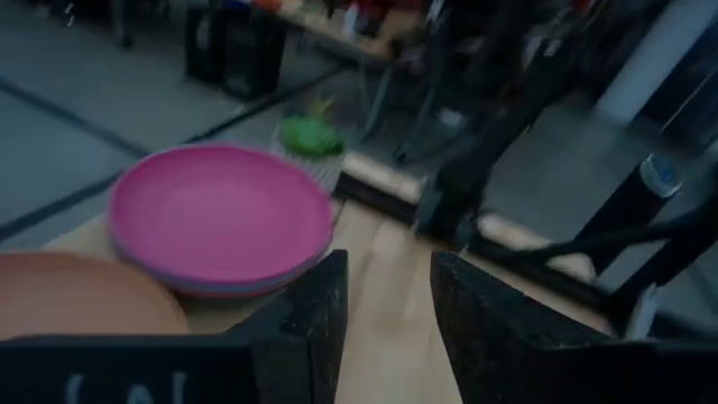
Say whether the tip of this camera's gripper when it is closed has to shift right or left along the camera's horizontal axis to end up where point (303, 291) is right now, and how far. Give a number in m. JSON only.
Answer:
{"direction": "left", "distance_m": 0.023}

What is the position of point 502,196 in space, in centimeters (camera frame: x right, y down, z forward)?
(102.7, -6.3, 265.2)

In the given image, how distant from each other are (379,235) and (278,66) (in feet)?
8.620

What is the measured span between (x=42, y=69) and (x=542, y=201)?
355.6 cm

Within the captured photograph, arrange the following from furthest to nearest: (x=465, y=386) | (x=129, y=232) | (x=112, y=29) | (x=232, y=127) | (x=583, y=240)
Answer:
(x=112, y=29) > (x=232, y=127) > (x=583, y=240) > (x=129, y=232) > (x=465, y=386)

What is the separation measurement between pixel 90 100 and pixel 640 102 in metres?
5.712

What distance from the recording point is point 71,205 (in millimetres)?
1550

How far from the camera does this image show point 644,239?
605 millimetres

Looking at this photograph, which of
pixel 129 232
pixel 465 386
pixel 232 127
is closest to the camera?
pixel 465 386

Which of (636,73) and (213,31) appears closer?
(213,31)

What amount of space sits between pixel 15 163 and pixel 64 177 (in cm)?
21.9

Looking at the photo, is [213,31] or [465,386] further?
[213,31]

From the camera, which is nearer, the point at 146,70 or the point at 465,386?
the point at 465,386

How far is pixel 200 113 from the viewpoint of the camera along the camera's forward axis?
242.9cm

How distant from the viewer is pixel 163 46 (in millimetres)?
3074

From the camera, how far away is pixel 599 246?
642 millimetres

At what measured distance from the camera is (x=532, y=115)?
2.110 ft

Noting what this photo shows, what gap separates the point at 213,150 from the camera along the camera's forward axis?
406 mm

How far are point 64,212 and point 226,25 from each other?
67.32 inches

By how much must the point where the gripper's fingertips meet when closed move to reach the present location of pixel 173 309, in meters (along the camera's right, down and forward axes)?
(-0.148, 0.057, 0.153)

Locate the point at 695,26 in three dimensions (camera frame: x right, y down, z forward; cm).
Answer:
(370.2, -199.0, 400.4)

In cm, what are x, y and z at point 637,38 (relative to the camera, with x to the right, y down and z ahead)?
(334.6, -202.1, 435.1)

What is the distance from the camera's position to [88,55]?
257.6 centimetres

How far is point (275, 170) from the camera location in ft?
1.389

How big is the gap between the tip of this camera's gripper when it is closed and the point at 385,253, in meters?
0.549

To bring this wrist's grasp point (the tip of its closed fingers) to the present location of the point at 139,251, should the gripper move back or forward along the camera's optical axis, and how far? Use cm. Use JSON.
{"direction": "forward", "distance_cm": 16.4}

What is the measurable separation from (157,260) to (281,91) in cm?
296.4
